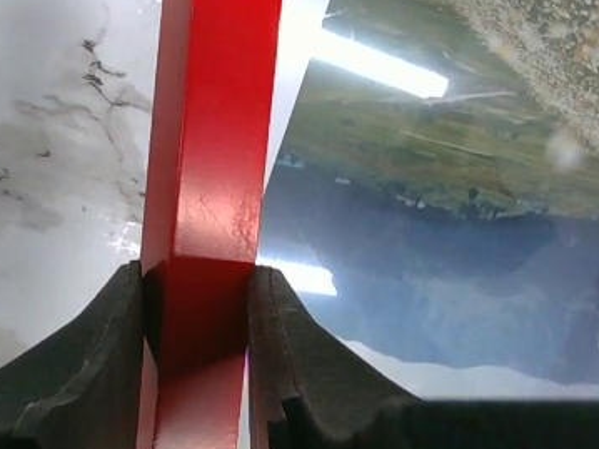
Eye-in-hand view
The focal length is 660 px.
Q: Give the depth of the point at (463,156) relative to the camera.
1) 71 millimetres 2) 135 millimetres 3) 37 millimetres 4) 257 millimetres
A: 4
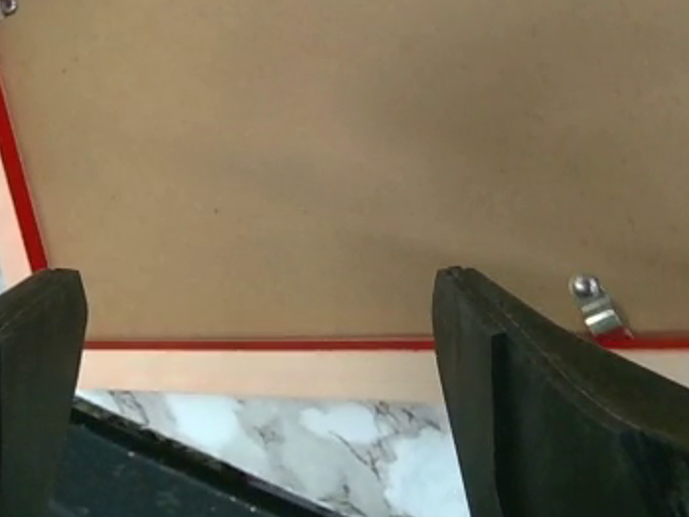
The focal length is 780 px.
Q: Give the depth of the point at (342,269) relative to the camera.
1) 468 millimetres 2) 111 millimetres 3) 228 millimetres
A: 3
